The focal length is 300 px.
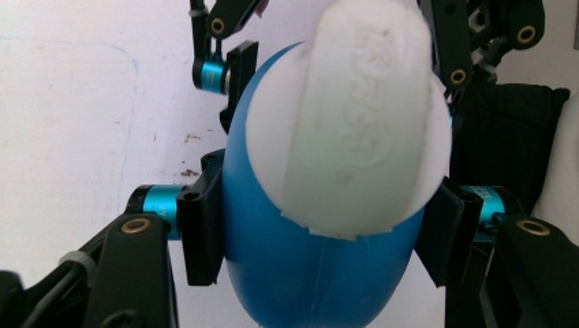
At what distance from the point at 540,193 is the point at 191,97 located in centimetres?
42.0

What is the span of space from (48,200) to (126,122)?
0.10m

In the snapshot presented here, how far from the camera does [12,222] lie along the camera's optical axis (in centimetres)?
26.9

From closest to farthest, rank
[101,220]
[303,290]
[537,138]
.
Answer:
[303,290] → [101,220] → [537,138]

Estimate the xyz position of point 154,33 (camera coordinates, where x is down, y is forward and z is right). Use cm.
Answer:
(-12.8, 28.7, -13.1)

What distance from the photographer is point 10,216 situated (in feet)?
0.88

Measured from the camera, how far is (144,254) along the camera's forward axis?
0.06 m

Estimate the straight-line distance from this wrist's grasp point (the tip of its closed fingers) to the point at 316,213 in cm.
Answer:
4.9

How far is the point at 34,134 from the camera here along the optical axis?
277 mm

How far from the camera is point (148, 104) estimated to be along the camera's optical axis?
28.0cm

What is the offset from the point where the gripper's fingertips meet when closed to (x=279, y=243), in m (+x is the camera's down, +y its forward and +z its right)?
(0.013, -0.036, -0.012)

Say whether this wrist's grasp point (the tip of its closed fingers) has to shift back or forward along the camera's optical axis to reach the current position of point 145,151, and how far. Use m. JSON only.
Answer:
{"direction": "forward", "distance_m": 0.162}

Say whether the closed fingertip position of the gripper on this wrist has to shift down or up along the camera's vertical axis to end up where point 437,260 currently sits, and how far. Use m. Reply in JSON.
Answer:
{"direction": "down", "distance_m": 0.021}

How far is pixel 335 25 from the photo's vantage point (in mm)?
60

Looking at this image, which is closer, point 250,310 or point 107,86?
point 250,310

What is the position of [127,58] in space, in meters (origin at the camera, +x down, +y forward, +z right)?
(-0.103, 0.285, -0.157)

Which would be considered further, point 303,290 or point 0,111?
point 0,111

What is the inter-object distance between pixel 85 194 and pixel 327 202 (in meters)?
0.29

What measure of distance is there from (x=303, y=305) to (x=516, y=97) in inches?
17.43

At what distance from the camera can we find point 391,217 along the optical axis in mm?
65

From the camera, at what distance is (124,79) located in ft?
0.93

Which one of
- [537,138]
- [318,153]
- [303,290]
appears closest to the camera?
[318,153]

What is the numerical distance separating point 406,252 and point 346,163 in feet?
0.13

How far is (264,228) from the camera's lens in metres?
0.08

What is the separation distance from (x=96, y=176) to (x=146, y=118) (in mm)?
71

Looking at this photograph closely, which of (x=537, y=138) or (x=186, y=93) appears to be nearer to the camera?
(x=186, y=93)

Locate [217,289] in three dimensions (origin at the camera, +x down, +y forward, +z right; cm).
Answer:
(11.1, 26.3, -6.4)
